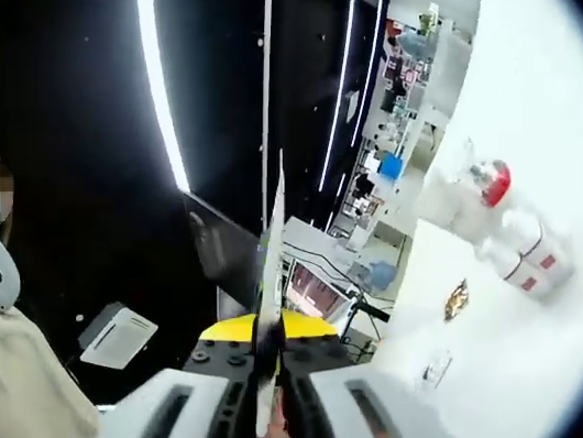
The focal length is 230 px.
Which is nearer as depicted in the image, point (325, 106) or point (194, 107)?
point (194, 107)

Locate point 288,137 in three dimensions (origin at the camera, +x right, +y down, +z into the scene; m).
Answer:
(-0.029, -1.367, 3.706)

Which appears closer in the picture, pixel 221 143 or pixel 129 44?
pixel 129 44

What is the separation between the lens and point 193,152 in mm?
2301

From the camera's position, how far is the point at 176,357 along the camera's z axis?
3.497 metres

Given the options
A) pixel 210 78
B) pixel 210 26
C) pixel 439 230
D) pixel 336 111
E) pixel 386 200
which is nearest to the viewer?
pixel 439 230

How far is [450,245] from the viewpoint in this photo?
1.493ft

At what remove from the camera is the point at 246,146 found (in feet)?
9.827

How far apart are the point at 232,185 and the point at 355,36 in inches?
165.24

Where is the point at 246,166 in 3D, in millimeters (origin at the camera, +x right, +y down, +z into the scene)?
(-633, -752, 3225)

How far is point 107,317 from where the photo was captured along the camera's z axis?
174.2 centimetres

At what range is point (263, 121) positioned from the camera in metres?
2.980

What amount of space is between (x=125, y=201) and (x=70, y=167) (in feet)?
2.189

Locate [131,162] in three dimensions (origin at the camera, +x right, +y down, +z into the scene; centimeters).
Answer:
(-139.6, -49.8, 163.9)

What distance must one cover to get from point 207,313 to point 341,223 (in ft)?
12.814

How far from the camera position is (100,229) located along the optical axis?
62.67 inches

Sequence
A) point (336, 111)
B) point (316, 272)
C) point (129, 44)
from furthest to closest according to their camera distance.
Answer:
point (336, 111) > point (129, 44) > point (316, 272)

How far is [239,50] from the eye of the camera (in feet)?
6.566

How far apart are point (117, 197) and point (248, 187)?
2064 mm

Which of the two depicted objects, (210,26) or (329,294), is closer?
(329,294)

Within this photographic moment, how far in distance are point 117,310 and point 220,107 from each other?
255.2 cm

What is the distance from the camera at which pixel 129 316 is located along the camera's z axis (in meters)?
1.947

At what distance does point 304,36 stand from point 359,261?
372.5 cm
